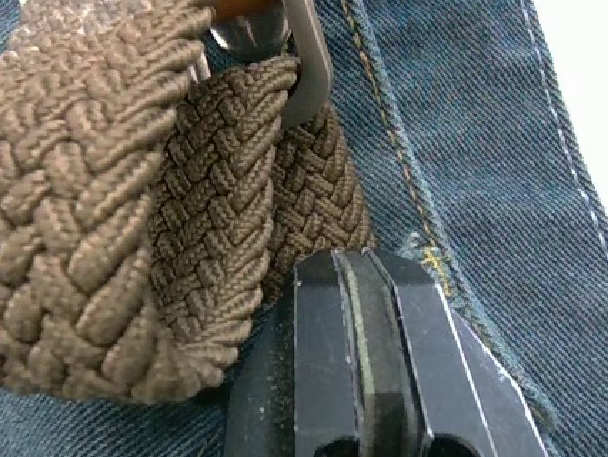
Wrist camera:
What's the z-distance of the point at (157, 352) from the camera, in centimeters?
6.0 cm from the camera.

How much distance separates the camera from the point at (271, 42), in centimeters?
Roughly 9.0 cm from the viewpoint.

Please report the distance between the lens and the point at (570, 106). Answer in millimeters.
Maybe 112 mm.

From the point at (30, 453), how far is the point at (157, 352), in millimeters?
Just about 44 mm.

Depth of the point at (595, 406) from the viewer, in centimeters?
I'd estimate 8.8 cm.

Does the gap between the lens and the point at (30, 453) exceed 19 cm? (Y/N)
N.

